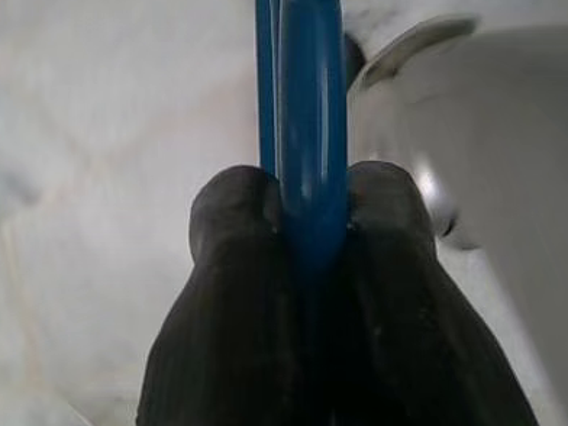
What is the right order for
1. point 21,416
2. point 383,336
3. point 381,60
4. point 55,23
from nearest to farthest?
1. point 383,336
2. point 381,60
3. point 55,23
4. point 21,416

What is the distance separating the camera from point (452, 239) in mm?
222

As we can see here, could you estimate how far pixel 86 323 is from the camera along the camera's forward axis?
649 millimetres

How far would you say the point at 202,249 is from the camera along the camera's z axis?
74 millimetres

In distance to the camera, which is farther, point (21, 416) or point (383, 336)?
point (21, 416)

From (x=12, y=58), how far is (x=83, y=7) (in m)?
0.092

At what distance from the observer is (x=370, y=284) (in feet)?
0.222

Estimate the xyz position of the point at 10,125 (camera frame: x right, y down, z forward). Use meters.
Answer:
(-0.285, -0.091, 0.581)

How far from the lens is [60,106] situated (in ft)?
1.892

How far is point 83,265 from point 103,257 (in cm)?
2.5

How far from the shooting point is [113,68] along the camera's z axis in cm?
56.7

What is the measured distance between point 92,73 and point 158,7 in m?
0.095

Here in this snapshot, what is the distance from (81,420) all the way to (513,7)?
65.5 cm

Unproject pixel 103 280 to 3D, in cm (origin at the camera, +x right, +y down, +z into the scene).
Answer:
(-20.1, 7.5, 63.7)

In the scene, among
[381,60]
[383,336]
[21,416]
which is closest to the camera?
[383,336]

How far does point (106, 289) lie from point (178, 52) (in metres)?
0.273

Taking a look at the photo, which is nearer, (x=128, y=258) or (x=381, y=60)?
(x=381, y=60)

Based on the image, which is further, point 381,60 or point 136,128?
point 136,128

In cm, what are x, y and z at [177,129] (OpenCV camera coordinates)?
(-11.0, -8.6, 58.7)

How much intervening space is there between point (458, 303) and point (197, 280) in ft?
0.098

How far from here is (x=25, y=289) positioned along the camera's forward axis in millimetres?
635

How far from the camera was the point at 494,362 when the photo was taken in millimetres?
63

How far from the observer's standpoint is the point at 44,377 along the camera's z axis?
2.190 ft
